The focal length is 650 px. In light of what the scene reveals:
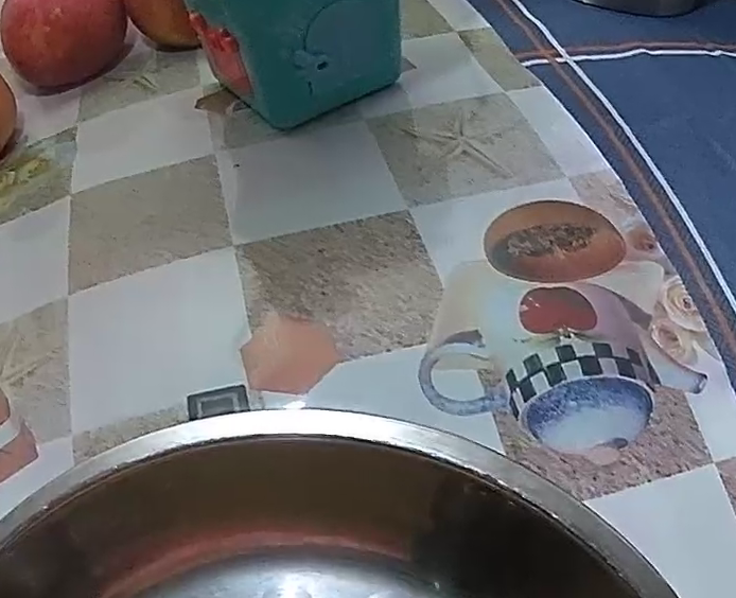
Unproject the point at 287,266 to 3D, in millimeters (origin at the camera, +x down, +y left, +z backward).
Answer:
(-12, 28, -232)

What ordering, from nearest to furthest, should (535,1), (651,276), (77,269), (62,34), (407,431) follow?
(407,431), (651,276), (77,269), (62,34), (535,1)

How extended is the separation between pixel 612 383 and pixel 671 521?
0.155 ft

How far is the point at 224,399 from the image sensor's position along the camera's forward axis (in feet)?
0.659

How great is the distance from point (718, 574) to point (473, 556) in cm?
7.8

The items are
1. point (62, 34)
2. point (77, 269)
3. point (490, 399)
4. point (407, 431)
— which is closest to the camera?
point (407, 431)

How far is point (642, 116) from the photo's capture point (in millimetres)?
279

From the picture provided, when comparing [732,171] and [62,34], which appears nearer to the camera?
[732,171]

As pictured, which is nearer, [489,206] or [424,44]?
[489,206]

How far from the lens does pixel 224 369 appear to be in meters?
0.207

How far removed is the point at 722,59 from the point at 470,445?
301 millimetres

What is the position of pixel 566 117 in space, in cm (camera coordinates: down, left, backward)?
(-8.4, -8.8, -27.5)

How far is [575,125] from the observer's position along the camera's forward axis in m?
0.271

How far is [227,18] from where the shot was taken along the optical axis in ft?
0.785

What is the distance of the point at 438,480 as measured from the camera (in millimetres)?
154

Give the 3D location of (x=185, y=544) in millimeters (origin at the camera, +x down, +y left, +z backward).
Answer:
(67, 51, -166)

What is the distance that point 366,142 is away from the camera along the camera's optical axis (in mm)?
272

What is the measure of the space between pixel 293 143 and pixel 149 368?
11.9 cm

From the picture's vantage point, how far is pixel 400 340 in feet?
0.686

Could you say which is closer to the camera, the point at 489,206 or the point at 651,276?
the point at 651,276

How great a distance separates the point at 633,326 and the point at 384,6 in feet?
0.525

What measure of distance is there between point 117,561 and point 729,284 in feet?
0.758

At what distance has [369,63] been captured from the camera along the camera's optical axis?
0.905 feet
